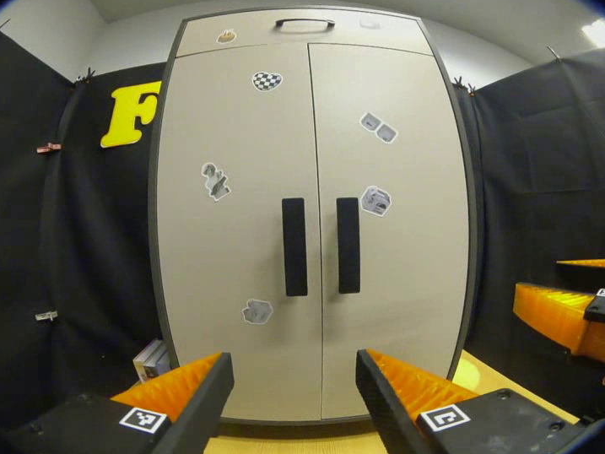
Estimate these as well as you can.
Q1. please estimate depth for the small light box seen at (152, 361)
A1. Maybe 42.7 centimeters.

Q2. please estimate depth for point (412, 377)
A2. Maybe 10.7 centimeters.

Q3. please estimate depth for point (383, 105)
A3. Maybe 39.0 centimeters.

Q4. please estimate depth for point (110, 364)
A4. Maybe 76.6 centimeters.

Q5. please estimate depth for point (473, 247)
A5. Maybe 40.3 centimeters.

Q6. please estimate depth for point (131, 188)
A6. Maybe 85.0 centimeters.

